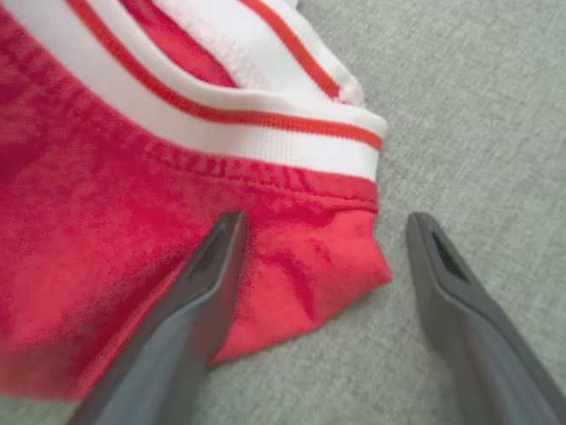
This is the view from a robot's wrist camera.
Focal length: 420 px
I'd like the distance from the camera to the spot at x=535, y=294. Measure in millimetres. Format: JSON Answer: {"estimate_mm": 91}
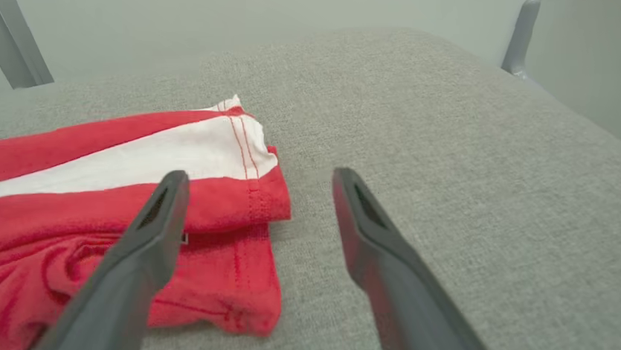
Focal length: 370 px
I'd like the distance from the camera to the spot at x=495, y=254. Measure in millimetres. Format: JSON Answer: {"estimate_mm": 179}
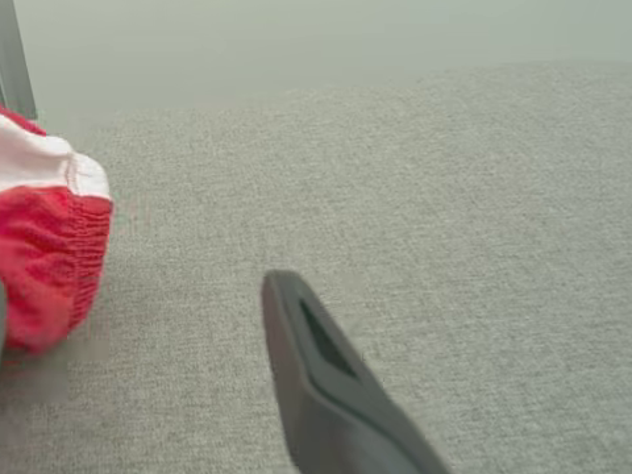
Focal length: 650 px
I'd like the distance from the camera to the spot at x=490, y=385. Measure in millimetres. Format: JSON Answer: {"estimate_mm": 239}
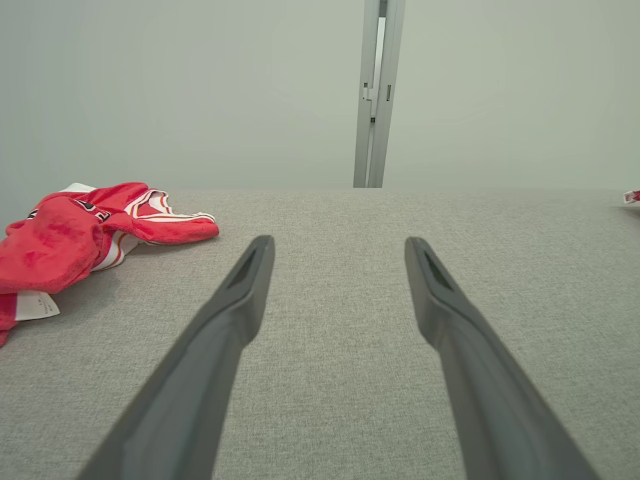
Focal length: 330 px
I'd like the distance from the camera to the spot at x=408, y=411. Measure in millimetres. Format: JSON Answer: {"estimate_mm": 210}
